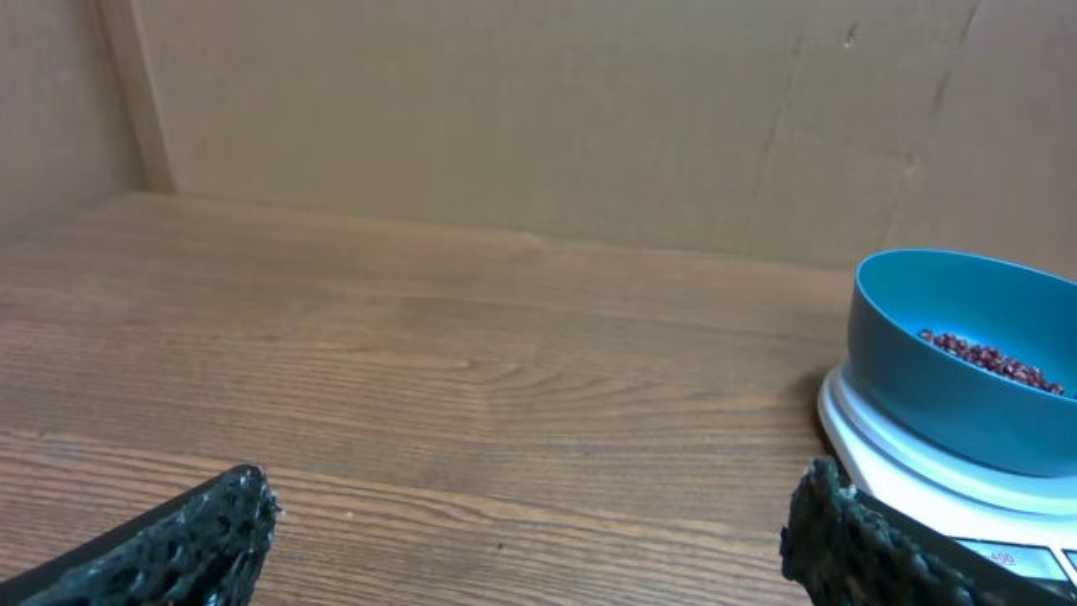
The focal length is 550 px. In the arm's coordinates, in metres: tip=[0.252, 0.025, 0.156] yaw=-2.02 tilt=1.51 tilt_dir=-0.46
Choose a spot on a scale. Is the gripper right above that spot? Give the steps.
Scale: pixel (1003, 512)
Spot straight below the gripper: below the picture
Gap right in the picture ~ 0.253 m
Gap up in the picture ~ 0.123 m
Picture right, in the arm's axes = (cos(yaw), sin(yaw)) = (cos(-2.02), sin(-2.02)) = (-0.434, -0.901)
Picture up, in the arm's axes = (-sin(yaw), cos(yaw)) = (0.901, -0.434)
Move = gap right * picture right + gap up * picture up = 0.253 * (-0.434, -0.901) + 0.123 * (0.901, -0.434) = (0.001, -0.281) m
Goal = tip + move = (0.252, 0.025) + (0.001, -0.281) = (0.253, -0.256) m
Length of the move = sqrt(0.001**2 + (-0.281)**2) = 0.281 m
Lined up (within 0.02 m)? 0.281 >= 0.02, so no
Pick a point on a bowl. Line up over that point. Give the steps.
Bowl: pixel (978, 297)
Spot straight below the gripper: below the picture
Gap right in the picture ~ 0.310 m
Gap up in the picture ~ 0.259 m
Picture right, in the arm's axes = (cos(yaw), sin(yaw)) = (cos(-2.02), sin(-2.02)) = (-0.434, -0.901)
Picture up, in the arm's axes = (-sin(yaw), cos(yaw)) = (0.901, -0.434)
Move = gap right * picture right + gap up * picture up = 0.310 * (-0.434, -0.901) + 0.259 * (0.901, -0.434) = (0.099, -0.392) m
Goal = tip + move = (0.252, 0.025) + (0.099, -0.392) = (0.351, -0.367) m
Length of the move = sqrt(0.099**2 + (-0.392)**2) = 0.404 m
Lined up to begin with (within 0.02 m)? 0.404 >= 0.02, so no
